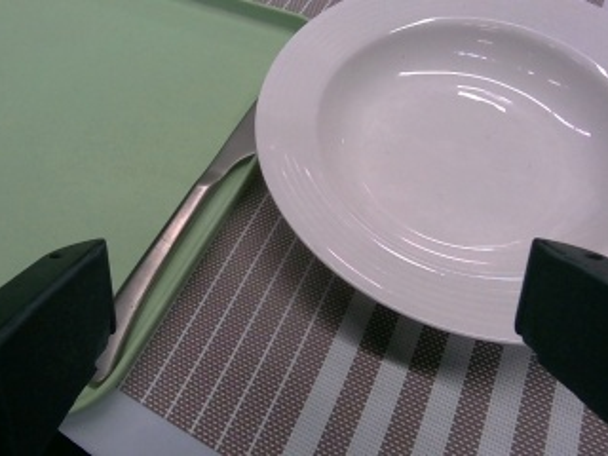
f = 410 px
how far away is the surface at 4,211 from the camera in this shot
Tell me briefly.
That's 21.3 cm.
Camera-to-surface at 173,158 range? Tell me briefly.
Close to 23.0 cm.
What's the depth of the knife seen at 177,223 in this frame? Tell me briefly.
It's roughly 20.8 cm from the lens.
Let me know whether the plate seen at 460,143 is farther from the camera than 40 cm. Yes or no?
no
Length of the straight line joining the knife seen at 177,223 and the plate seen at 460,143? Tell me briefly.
They're about 15.6 cm apart.
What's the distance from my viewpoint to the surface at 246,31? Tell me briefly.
Somewhere near 27.7 cm.
